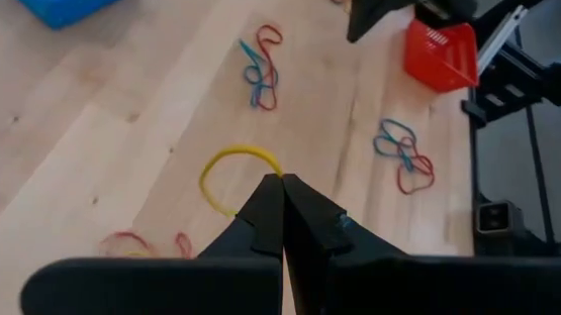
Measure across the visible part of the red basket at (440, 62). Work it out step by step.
Actual size ≈ 12.8 cm
Edges: (404, 53), (476, 60)
Size in the image = √((476 − 404)² + (60 − 53)²) = 72 px
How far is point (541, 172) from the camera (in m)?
2.02
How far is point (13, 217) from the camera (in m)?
0.26
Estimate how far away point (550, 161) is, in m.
2.12
